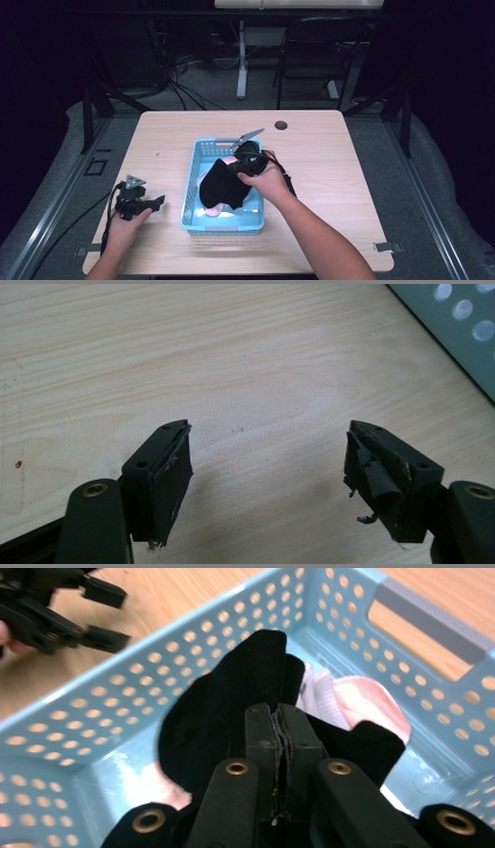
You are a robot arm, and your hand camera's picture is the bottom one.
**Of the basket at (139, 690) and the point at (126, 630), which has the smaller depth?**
The basket at (139, 690) is closer to the camera.

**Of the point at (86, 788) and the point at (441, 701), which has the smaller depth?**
The point at (441, 701) is closer to the camera.

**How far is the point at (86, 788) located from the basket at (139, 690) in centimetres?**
Close to 9.8 cm.

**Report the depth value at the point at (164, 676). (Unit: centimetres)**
The point at (164, 676) sits about 21.5 cm away.

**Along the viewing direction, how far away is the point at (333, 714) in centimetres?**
Its depth is about 20.2 cm.

